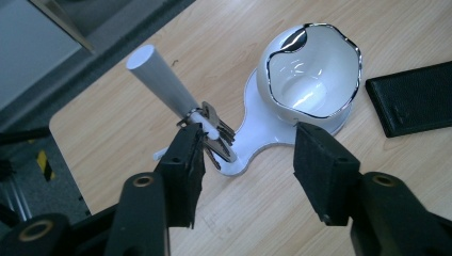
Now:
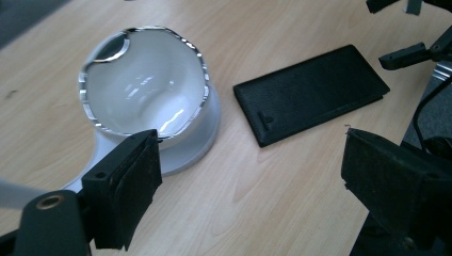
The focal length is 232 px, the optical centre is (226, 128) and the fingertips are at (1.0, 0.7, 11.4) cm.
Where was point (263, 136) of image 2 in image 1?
[393, 128]
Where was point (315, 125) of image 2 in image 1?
[447, 126]
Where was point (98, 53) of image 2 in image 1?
[282, 44]
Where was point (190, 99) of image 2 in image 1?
[327, 86]
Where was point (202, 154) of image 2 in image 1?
[333, 134]
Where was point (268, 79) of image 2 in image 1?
[405, 76]
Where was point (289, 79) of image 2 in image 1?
[428, 79]
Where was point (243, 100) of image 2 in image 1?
[377, 93]
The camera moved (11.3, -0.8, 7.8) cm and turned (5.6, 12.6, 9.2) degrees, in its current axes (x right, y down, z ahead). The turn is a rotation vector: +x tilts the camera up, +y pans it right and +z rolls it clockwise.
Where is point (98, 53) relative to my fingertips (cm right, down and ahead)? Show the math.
Match in image 1: (282, 44)
Lens distortion: small
Without the rotation = (282, 44) rotated by (-5.6, -12.6, -9.2) degrees = (218, 67)
Disparity in x = 218 - 98 = 120 px
Pixels from centre = 218 - 226 = -8 px
Depth = (focal length × move right - pixels from centre × move ahead) / disparity = (232 × 11.3 - (-8) × 7.8) / 120 = (2621.6 - (-62.4)) / 120 = 2684 / 120 = 22.4 cm
Right of the camera = (x - centre x) × depth / focal length = (98 - 226) × 22.4 / 232 = -12.4 cm
Down from the camera = (y - centre y) × depth / focal length = (53 - 128) × 22.4 / 232 = -7.2 cm
Offset = (right, down, depth) - fingertips = (-12.4, -7.2, 22.4) - (1.0, 0.7, 11.4) = (-13.4, -7.9, 11.0) cm
Is that point where the fingertips would close? no
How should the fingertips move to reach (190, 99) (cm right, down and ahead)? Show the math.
Match in image 1: (327, 86)
Lens distortion: small
Without the rotation = (327, 86) rotated by (-5.6, -12.6, -9.2) degrees = (264, 101)
Disparity in x = 264 - 190 = 74 px
Pixels from centre = 264 - 226 = 38 px
Depth = (focal length × move right - pixels from centre × move ahead) / disparity = (232 × 11.3 - 38 × 7.8) / 74 = (2621.6 - 296.4) / 74 = 2325.2 / 74 = 31.4 cm
Right of the camera = (x - centre x) × depth / focal length = (190 - 226) × 31.4 / 232 = -4.9 cm
Down from the camera = (y - centre y) × depth / focal length = (99 - 128) × 31.4 / 232 = -3.9 cm
Offset = (right, down, depth) - fingertips = (-4.9, -3.9, 31.4) - (1.0, 0.7, 11.4) = (-5.9, -4.6, 20.0) cm
Is that point where the fingertips would close? no
